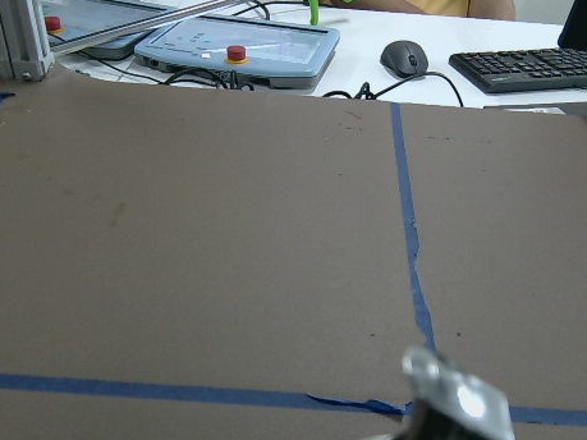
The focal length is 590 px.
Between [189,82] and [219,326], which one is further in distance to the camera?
[189,82]

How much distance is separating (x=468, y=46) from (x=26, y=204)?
88.9 cm

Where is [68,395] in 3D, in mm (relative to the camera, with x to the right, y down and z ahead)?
(-120, 94, 323)

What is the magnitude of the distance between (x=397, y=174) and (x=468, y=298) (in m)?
0.159

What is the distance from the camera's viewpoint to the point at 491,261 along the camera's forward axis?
1.402 feet

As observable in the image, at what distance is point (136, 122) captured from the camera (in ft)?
1.900

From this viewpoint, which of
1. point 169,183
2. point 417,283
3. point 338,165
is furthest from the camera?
point 338,165

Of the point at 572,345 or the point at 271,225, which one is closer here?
the point at 572,345

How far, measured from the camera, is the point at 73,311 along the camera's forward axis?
0.373m

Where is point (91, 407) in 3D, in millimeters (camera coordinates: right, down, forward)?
(-106, 98, 317)

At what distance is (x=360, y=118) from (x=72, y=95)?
0.973 feet

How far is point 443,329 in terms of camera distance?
371mm

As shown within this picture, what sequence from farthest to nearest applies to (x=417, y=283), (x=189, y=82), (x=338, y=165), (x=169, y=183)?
1. (x=189, y=82)
2. (x=338, y=165)
3. (x=169, y=183)
4. (x=417, y=283)

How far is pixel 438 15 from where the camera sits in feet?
4.099

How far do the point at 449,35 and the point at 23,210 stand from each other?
0.932 m

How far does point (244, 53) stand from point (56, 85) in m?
0.340

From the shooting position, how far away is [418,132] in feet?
1.931

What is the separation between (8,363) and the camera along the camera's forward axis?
33.8 cm

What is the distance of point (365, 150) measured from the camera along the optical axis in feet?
1.820

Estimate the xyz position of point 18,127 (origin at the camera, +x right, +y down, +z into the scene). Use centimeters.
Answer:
(-25.5, -8.6, 56.2)

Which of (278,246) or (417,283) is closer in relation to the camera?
(417,283)

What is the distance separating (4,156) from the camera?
1.701 feet

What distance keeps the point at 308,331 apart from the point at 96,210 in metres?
0.201
